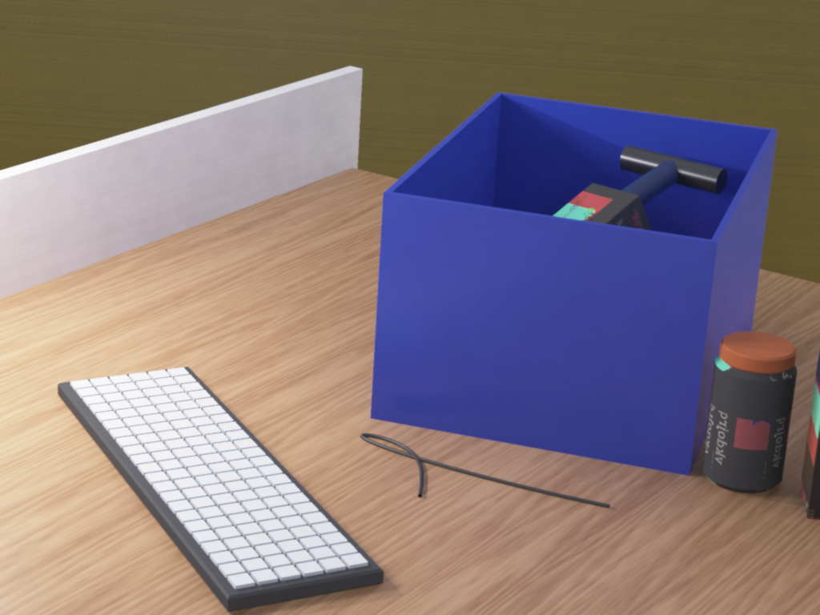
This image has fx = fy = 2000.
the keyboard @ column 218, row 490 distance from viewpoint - 5.5 feet.
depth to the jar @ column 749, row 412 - 5.7 feet.
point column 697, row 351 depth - 5.7 feet.
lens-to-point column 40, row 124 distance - 14.2 feet.
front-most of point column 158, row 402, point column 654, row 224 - Point column 158, row 402.
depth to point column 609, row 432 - 5.9 feet.
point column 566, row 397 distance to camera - 5.9 feet.
